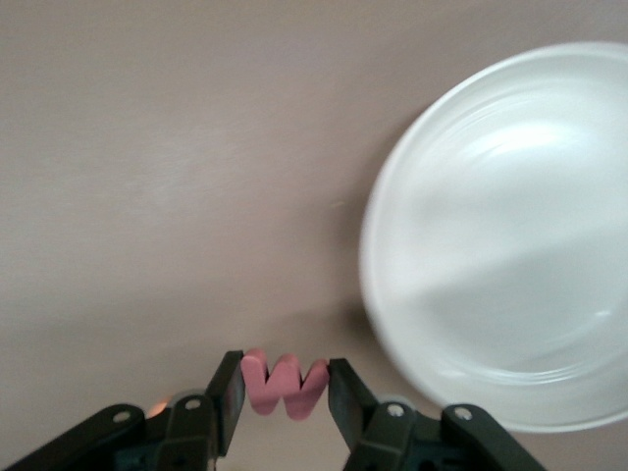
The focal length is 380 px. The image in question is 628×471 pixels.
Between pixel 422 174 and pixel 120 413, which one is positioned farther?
pixel 422 174

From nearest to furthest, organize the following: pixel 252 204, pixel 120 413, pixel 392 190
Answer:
pixel 120 413 → pixel 392 190 → pixel 252 204

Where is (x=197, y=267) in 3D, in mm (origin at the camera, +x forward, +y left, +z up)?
(227, 71, -18)

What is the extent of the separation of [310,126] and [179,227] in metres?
0.096

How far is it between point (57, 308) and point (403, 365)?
213 mm

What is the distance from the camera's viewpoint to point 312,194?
0.217 metres

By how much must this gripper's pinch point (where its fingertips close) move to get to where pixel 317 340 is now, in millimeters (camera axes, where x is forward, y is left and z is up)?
(66, -11, -3)

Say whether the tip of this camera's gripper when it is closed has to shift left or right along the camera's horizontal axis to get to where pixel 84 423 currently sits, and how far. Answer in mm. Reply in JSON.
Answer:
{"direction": "left", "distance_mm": 53}

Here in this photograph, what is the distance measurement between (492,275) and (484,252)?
1.4cm

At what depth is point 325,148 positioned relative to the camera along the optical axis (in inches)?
8.37

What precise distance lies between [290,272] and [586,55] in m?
0.182

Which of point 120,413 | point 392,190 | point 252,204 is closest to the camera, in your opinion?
point 120,413

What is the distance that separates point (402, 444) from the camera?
0.100 meters

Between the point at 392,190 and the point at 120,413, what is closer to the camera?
the point at 120,413

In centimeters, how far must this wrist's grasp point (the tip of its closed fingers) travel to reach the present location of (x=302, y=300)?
6.7

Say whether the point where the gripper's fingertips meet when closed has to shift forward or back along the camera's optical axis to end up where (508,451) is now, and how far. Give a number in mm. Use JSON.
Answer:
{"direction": "back", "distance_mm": 69}

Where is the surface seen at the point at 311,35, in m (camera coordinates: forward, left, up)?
(0.204, 0.003, 0.109)

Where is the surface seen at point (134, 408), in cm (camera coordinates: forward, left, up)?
(11.1, 5.3, -5.1)

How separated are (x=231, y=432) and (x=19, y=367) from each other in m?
0.196

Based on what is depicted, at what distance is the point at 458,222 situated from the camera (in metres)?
0.210

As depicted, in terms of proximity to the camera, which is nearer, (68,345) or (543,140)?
(543,140)

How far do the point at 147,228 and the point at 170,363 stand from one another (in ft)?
0.283

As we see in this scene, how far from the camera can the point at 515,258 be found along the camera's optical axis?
0.695ft

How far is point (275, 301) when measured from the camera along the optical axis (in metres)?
0.228

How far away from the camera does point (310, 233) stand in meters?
0.220

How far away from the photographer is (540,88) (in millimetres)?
189

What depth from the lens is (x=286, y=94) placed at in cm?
20.9
